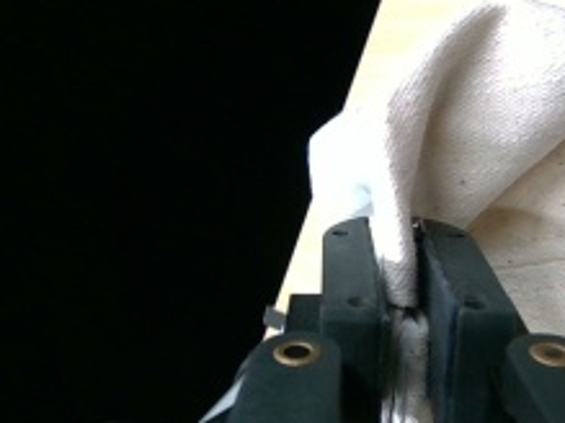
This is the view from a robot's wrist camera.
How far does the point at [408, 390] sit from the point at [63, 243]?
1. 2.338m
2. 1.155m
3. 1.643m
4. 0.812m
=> 2
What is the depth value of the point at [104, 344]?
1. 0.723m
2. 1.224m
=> 2
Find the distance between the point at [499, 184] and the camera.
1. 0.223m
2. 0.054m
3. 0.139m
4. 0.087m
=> 3
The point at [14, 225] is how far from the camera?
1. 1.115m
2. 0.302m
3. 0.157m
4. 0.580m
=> 1
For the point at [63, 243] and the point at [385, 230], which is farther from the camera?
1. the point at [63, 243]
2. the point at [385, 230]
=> 1
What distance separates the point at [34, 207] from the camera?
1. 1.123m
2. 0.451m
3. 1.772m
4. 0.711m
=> 1
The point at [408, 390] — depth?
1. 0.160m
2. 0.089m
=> 2
